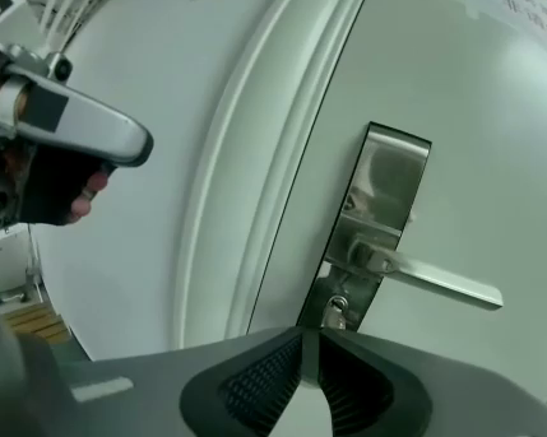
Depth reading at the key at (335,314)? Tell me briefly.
About 7 inches from the camera.
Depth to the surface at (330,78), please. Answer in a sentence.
I'd estimate 7 inches.
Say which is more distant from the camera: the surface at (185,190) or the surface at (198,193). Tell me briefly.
Farther: the surface at (185,190)
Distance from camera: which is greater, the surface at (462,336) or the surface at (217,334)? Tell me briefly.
Farther: the surface at (217,334)
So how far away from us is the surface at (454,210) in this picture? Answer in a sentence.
The depth is 5 inches.
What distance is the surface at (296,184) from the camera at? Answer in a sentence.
I'd estimate 8 inches.
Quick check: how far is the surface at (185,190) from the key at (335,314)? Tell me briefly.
Looks like 10 inches.
